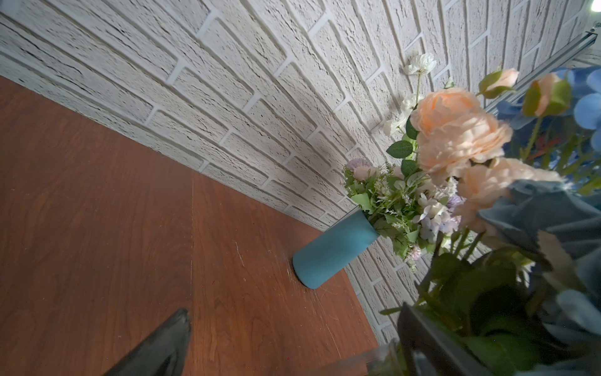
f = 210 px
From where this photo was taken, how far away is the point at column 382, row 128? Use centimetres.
62.1
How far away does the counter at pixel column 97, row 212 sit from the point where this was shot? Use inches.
10.9
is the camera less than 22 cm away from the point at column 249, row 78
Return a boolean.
False
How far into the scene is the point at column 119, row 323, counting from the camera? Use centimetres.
22.7
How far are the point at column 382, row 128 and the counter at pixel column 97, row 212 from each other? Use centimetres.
65.6
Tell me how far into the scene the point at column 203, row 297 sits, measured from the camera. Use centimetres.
31.4
